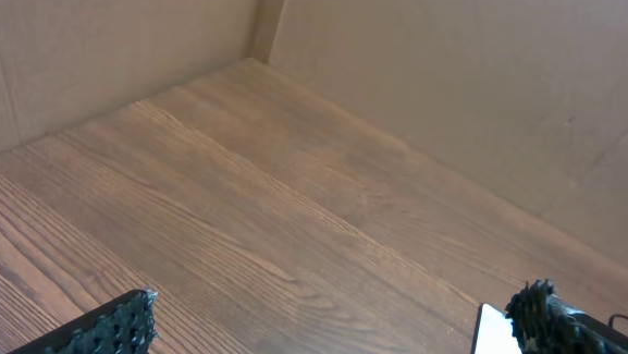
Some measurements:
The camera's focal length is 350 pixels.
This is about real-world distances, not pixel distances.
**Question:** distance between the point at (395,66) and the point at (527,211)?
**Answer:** 48.5 cm

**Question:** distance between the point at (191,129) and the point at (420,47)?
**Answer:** 53.3 cm

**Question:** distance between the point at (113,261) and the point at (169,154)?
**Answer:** 22.7 cm

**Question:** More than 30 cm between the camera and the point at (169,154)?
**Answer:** yes

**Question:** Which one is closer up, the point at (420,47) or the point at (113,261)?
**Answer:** the point at (113,261)

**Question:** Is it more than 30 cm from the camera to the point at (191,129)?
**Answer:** yes

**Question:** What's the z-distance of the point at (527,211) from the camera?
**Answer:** 85.9 cm

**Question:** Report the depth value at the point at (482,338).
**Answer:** 54.0 cm

